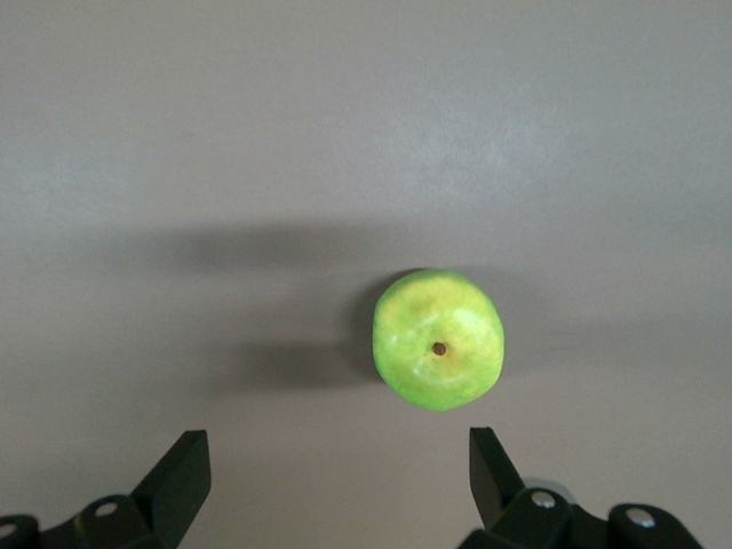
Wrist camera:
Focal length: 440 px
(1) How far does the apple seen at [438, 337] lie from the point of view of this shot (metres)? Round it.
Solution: 0.24 m
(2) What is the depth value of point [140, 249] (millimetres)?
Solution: 294 mm
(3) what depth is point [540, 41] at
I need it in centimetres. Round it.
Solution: 27 cm
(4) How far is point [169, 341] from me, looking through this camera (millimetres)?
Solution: 306 mm
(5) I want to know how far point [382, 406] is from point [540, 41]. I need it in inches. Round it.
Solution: 10 in
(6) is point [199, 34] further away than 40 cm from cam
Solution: Nope
